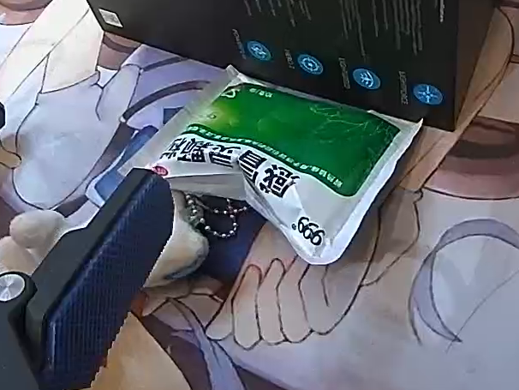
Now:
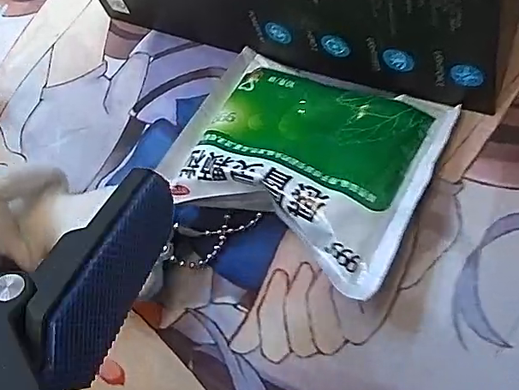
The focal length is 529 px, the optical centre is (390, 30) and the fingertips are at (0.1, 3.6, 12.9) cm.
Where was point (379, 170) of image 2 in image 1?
[347, 167]
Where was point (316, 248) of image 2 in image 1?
[284, 227]
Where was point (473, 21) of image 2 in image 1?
[433, 45]
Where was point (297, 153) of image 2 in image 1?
[271, 144]
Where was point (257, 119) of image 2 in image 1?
[236, 118]
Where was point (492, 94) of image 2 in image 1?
[452, 112]
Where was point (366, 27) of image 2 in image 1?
[338, 47]
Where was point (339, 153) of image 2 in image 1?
[311, 150]
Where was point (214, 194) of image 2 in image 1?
[191, 174]
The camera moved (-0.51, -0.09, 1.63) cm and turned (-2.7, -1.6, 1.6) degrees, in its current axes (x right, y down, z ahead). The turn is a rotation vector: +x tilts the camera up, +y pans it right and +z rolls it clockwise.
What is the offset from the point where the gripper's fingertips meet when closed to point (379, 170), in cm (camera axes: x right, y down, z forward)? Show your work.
Match in image 1: (347, 167)
Lens distortion: too large to triangulate
Depth by eye ≈ 14.2 cm
Right of the camera = (x − centre x) × depth / focal length = (379 − 390) × 14.2 / 529 = -0.3 cm
Down from the camera = (y − centre y) × depth / focal length = (170 − 30) × 14.2 / 529 = 3.8 cm
From the fingertips = (right, down, depth) − fingertips = (-0.3, 3.8, 14.2) − (0.1, 3.6, 12.9) = (-0.4, 0.2, 1.3) cm
Would the fingertips close on that exact spot? maybe
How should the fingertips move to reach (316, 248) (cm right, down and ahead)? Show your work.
Match in image 1: (284, 227)
Lens distortion: too large to triangulate
Depth by eye ≈ 12.4 cm
Right of the camera ≈ -1.9 cm
Down from the camera ≈ 5.5 cm
From the fingertips = (right, down, depth) − fingertips = (-1.9, 5.5, 12.4) − (0.1, 3.6, 12.9) = (-2.0, 1.9, -0.5) cm
Would the fingertips close on that exact spot? maybe
